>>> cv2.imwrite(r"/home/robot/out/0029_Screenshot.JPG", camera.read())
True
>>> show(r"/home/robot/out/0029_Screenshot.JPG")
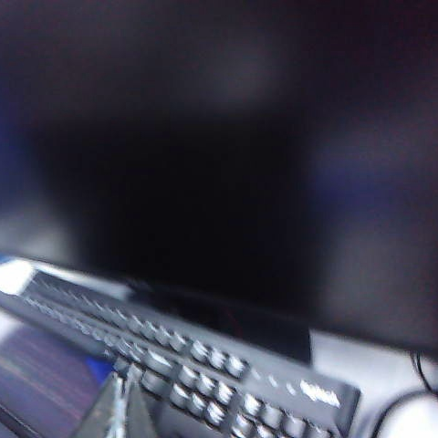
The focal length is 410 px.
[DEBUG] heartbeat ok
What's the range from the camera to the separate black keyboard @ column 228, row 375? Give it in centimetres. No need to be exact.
approximately 38 centimetres
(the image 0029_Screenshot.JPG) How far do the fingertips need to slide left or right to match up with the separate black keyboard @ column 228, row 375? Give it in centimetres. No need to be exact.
right by 7 centimetres
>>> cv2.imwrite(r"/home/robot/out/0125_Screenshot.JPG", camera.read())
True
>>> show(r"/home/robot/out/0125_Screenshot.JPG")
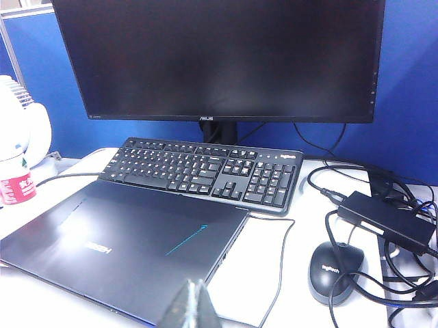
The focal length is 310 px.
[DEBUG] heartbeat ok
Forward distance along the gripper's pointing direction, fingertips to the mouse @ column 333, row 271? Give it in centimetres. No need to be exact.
approximately 19 centimetres
